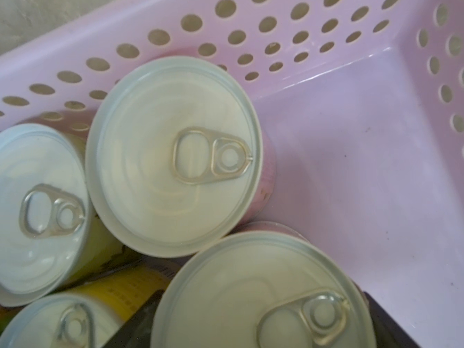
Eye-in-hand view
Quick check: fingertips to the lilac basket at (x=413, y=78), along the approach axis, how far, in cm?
8.2 centimetres
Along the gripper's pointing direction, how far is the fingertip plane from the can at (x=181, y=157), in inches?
1.0 inches
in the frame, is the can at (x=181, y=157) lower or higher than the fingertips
higher
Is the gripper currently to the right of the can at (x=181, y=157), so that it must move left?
yep
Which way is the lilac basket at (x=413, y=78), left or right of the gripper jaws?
right
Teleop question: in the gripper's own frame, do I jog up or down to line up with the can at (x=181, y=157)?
up
